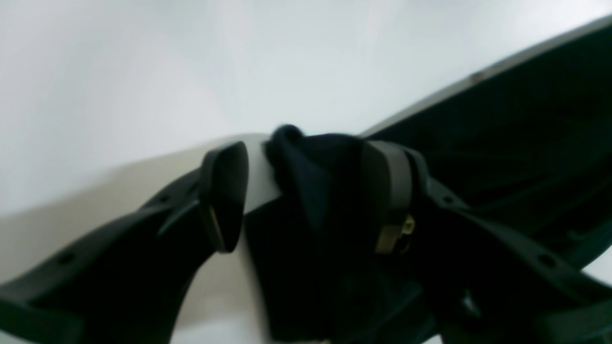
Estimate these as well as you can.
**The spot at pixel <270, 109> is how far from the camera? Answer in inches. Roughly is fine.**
It's about 5 inches away.

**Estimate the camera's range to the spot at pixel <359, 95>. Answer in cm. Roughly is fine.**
It's roughly 12 centimetres from the lens.

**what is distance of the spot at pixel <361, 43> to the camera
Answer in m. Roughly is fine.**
About 0.11 metres.

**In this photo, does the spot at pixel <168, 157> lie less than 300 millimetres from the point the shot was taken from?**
Yep.

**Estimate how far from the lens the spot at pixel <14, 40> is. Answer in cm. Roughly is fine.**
11 centimetres, roughly.

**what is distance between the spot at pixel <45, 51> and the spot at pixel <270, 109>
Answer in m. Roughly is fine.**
~0.10 metres

